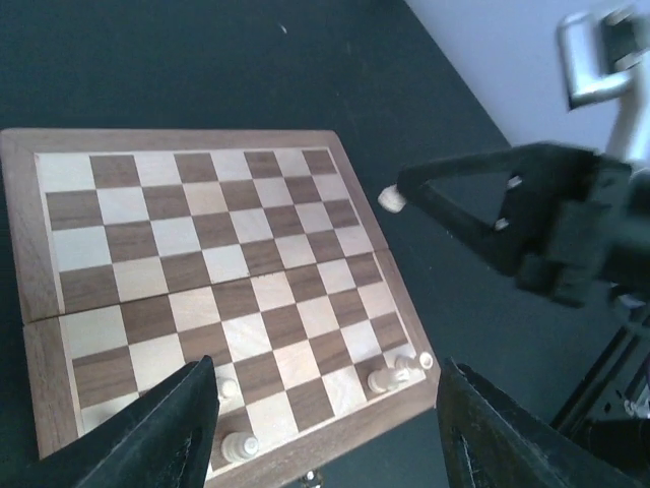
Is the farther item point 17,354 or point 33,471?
point 17,354

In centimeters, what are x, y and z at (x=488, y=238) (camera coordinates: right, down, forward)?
(8.2, -0.4, 20.3)

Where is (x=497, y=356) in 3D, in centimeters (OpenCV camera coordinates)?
(18.3, 11.7, 42.5)

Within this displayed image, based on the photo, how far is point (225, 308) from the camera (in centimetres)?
28.9

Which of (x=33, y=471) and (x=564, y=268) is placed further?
(x=564, y=268)

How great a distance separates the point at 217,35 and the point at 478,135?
0.400 m

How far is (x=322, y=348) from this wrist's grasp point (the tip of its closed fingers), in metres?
0.220

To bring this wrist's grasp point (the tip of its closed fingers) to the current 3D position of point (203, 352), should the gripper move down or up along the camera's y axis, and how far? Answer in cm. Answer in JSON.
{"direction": "down", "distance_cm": 3.8}

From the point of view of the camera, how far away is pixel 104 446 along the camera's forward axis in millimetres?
56

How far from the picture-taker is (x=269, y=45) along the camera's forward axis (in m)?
0.482

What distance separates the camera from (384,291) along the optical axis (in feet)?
1.188

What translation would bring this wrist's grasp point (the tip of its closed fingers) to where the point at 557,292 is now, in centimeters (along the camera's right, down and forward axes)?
(10.0, -1.3, 7.6)

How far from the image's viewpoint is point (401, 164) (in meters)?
0.494

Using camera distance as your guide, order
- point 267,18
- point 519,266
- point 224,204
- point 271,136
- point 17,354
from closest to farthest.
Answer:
point 519,266 < point 17,354 < point 224,204 < point 271,136 < point 267,18

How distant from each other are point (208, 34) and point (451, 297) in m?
0.397

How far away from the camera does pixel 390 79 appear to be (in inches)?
22.41

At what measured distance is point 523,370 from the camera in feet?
1.426

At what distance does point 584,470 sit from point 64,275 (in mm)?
283

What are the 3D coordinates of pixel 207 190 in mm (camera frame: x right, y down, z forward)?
(-97, -46, 325)

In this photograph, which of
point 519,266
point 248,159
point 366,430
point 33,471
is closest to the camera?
point 33,471

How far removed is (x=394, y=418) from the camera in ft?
1.026

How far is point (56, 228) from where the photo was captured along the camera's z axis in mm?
261

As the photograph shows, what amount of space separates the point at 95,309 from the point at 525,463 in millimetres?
262

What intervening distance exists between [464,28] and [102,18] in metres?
0.587

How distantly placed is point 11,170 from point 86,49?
16.2 cm

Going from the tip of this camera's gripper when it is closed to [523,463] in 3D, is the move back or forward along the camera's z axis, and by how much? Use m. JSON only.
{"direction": "back", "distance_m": 0.040}

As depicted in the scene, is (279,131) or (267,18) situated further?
(267,18)
